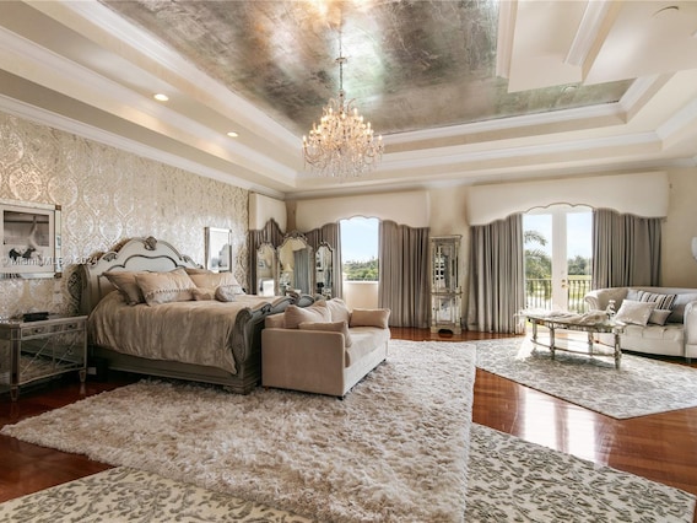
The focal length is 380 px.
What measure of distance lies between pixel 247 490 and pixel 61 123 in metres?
4.14

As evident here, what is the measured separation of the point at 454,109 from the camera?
207 inches

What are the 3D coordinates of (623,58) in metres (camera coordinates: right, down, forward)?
(2.18, -1.61, 3.12)

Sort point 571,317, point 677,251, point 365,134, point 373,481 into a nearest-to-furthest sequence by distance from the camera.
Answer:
point 373,481, point 365,134, point 571,317, point 677,251

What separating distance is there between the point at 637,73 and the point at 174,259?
553cm

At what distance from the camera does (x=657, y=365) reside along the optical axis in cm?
454

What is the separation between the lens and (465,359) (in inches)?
186

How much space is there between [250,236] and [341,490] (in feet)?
18.7

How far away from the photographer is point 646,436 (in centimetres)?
277

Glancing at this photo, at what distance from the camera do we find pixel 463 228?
705 centimetres

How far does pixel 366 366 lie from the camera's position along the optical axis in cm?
384

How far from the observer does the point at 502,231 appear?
6746 mm

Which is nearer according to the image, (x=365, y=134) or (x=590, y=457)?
(x=590, y=457)

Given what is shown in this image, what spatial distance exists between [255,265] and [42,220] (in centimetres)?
361

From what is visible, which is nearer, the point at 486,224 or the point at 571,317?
the point at 571,317

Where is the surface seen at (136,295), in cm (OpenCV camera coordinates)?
(-229, 37, 402)

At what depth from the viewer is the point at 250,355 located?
3532mm

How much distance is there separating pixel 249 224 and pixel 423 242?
329 centimetres

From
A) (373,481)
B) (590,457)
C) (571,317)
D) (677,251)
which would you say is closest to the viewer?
(373,481)

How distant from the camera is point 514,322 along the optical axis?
661 centimetres

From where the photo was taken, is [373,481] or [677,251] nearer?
[373,481]

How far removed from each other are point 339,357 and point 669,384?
329 cm

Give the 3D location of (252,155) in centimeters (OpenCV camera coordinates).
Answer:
(-154, -168, 599)
